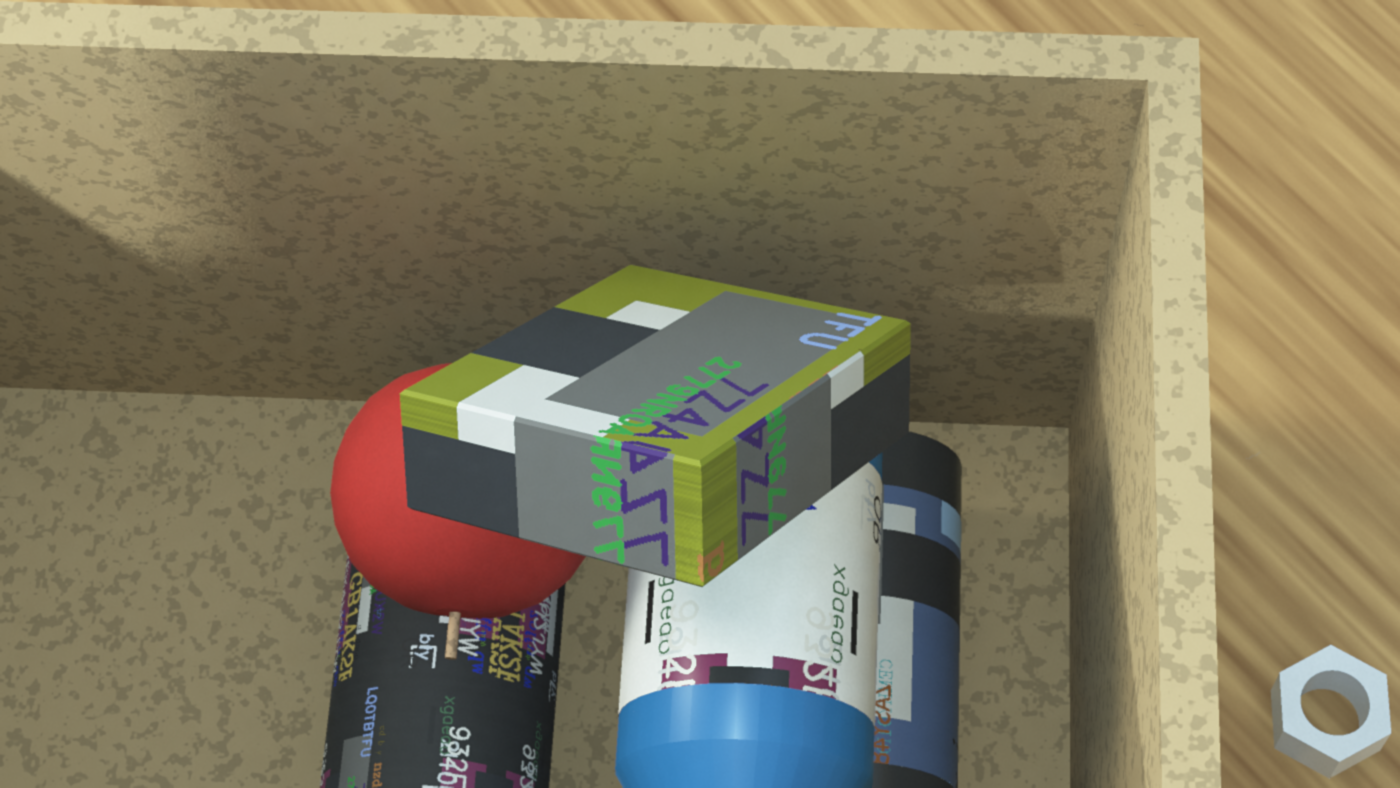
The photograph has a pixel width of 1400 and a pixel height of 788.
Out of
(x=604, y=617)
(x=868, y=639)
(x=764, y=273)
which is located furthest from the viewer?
(x=604, y=617)

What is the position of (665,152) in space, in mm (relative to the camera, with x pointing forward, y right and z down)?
(582, -7, -52)

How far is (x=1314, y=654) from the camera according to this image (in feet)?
2.156

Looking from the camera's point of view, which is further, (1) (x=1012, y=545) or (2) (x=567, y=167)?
(1) (x=1012, y=545)

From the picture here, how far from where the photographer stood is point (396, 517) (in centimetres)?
57.7

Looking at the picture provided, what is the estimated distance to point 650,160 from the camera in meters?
0.586

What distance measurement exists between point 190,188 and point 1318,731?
0.967 feet

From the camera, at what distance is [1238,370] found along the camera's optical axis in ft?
2.316

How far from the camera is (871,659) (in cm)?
59.1

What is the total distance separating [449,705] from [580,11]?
0.760 ft

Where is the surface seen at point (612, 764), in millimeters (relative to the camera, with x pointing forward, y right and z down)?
(661, -21, 91)

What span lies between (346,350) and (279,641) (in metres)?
0.075

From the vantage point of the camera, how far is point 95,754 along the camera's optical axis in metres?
0.666

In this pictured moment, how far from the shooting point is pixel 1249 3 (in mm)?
755

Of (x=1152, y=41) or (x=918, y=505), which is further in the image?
(x=918, y=505)

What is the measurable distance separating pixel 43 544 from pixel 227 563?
4.8cm

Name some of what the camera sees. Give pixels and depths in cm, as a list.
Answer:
- box [657,421]: 52.0 cm

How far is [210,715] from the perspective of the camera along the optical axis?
2.196 ft
